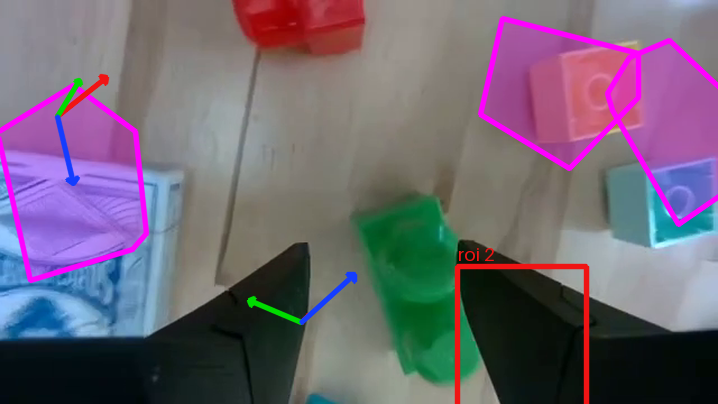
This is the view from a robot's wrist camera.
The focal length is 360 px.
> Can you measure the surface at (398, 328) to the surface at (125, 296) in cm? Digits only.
9.3
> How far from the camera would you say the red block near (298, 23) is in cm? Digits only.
11.1
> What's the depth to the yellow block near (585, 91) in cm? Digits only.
13.3
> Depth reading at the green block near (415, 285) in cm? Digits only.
12.1
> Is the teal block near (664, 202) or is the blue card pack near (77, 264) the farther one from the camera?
teal block
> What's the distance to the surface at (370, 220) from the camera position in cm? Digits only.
13.5
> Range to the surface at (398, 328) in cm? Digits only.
13.1
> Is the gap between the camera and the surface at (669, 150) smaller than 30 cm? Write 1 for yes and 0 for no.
1
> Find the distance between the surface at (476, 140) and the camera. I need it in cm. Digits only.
15.1
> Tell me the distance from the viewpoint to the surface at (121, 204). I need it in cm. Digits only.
11.5
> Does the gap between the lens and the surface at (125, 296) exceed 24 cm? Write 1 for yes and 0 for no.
0
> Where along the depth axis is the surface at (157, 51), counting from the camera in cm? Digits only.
12.7
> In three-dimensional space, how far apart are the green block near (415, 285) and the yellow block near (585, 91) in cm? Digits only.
9.5
